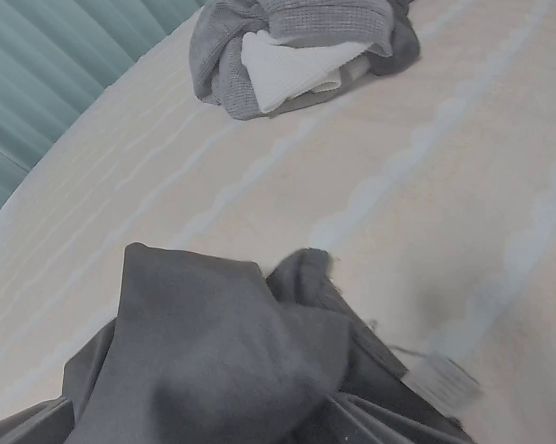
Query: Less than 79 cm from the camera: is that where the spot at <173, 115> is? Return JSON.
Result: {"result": true}
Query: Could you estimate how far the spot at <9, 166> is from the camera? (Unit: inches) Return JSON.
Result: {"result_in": 37.2}
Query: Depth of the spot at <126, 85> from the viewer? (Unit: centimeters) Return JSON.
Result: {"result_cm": 65.3}
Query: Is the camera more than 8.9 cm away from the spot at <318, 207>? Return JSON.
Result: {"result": true}
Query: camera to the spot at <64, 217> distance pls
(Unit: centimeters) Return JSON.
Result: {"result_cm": 31.7}
